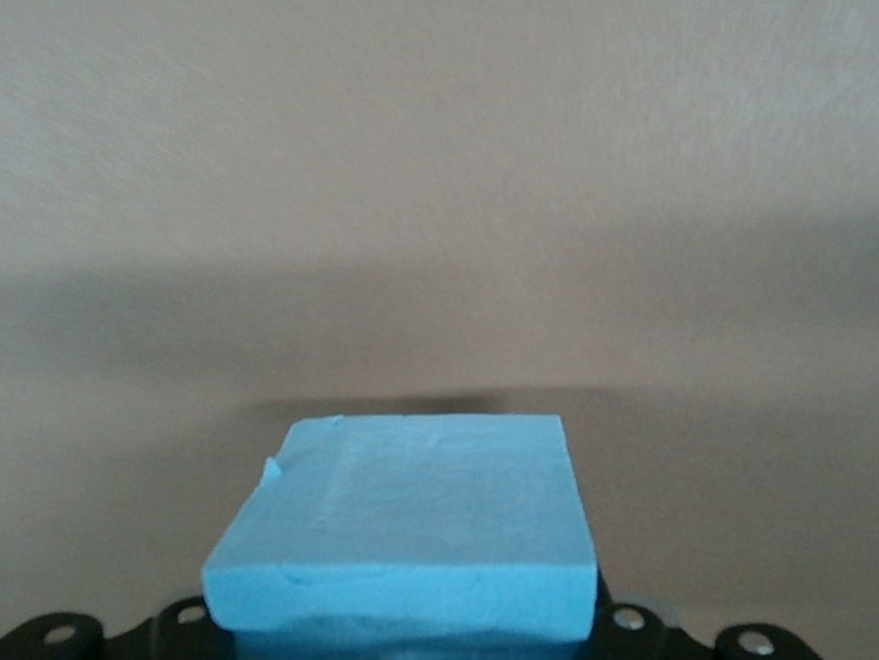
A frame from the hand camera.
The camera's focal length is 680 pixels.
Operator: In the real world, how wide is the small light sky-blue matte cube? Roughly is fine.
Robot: approximately 62 millimetres
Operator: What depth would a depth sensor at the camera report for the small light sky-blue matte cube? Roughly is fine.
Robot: approximately 117 millimetres
